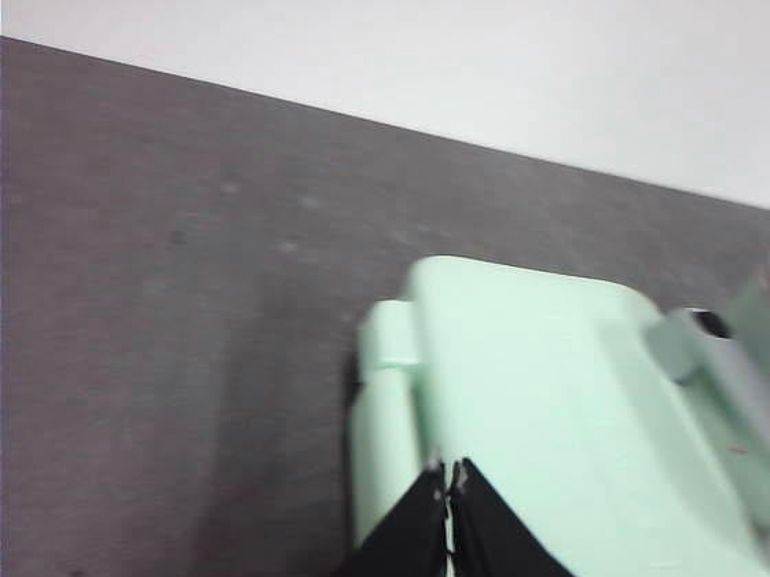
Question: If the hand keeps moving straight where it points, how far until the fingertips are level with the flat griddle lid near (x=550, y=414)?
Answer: 156 millimeters

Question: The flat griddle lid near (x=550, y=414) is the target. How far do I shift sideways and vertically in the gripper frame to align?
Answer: Right 46 millimeters, then down 69 millimeters

